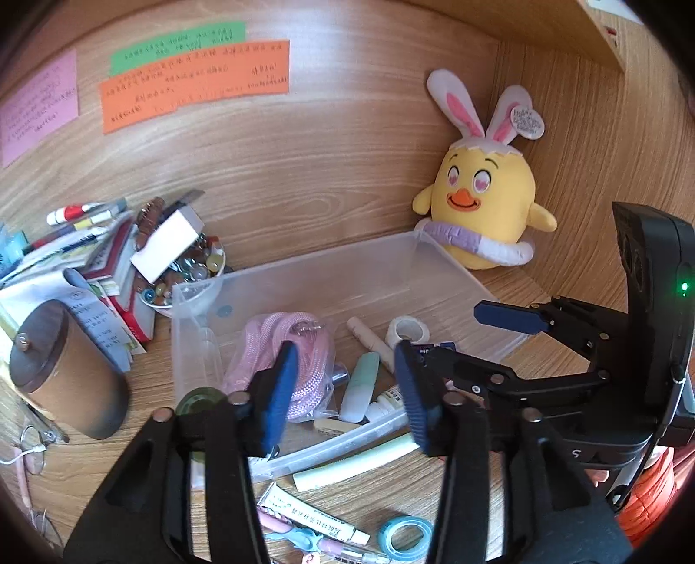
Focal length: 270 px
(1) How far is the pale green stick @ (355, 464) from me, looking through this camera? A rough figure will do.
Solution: 16 centimeters
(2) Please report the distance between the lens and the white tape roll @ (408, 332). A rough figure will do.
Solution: 25 centimeters
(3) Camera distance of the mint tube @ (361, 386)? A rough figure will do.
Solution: 20 centimeters
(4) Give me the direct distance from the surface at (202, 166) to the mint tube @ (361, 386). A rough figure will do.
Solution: 27 centimeters
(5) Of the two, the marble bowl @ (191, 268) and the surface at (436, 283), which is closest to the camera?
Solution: the marble bowl @ (191, 268)
